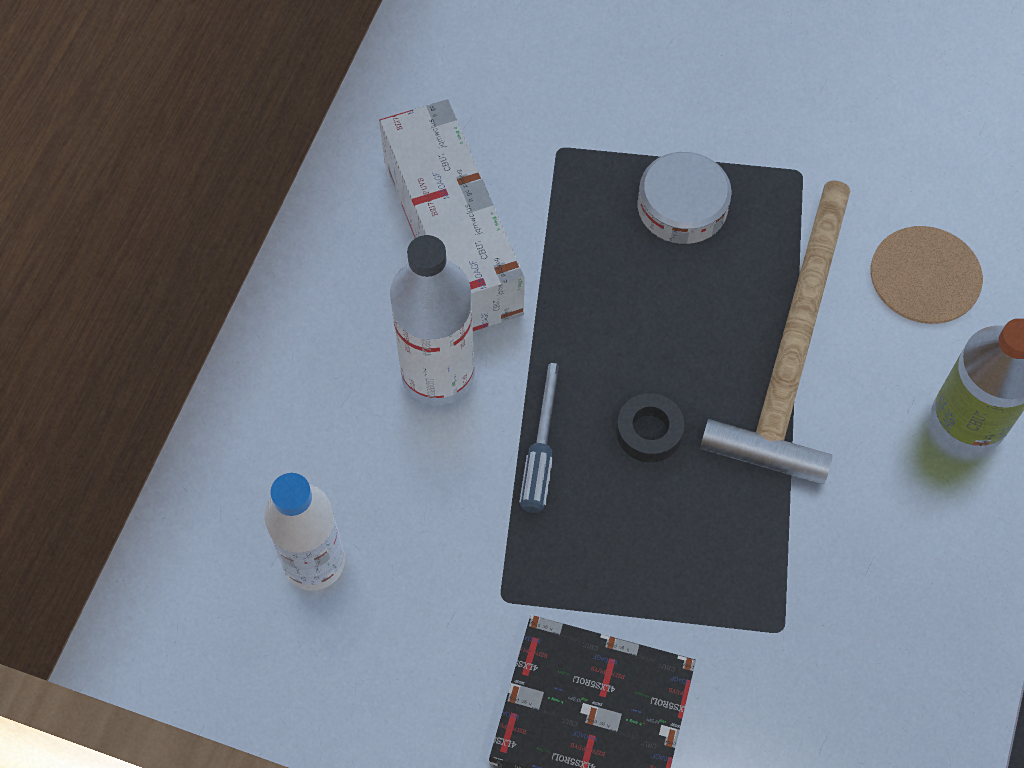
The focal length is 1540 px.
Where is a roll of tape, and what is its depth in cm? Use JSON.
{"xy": [656, 410], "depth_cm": 134.3}
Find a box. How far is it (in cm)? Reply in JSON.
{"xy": [590, 702], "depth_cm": 121.9}
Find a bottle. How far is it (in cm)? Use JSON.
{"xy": [433, 324], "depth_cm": 122.9}
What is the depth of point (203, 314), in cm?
179.4
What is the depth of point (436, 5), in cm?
156.0
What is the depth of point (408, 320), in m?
1.232
